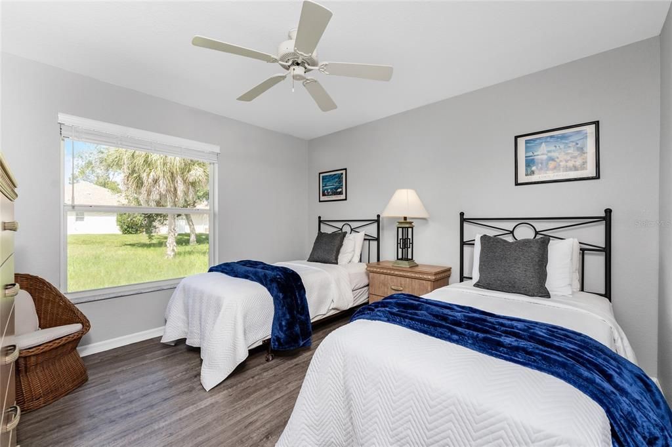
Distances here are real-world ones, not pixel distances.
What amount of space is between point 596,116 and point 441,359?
2438 mm

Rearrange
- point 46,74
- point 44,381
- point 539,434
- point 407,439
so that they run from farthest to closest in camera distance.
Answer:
1. point 46,74
2. point 44,381
3. point 407,439
4. point 539,434

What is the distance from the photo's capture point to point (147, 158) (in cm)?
325

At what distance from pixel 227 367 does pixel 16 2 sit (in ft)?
8.92

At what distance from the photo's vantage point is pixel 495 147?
292 cm

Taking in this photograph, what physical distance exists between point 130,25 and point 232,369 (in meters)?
2.53

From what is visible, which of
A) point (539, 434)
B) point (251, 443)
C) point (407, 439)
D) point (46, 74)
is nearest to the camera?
point (539, 434)

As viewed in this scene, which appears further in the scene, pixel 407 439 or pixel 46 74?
pixel 46 74

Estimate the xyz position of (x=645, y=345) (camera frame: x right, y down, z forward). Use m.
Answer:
(2.24, 0.89, 2.20)

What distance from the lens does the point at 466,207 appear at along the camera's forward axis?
311 centimetres

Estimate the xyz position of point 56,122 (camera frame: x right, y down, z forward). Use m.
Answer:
(-2.44, -0.88, 2.64)

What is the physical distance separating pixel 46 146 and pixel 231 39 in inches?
74.1

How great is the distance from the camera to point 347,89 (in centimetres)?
302

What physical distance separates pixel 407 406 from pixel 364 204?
10.0 ft

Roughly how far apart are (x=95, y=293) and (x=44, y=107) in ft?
5.52

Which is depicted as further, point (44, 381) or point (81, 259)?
point (81, 259)

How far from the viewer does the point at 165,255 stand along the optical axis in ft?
11.1

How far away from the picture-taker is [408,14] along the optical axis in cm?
194

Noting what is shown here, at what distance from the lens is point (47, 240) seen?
2.60 metres

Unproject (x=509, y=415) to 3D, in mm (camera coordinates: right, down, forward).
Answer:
(551, 609, 960)

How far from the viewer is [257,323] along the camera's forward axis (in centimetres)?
250

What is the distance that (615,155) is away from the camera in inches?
90.7

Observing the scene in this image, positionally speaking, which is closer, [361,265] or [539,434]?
[539,434]
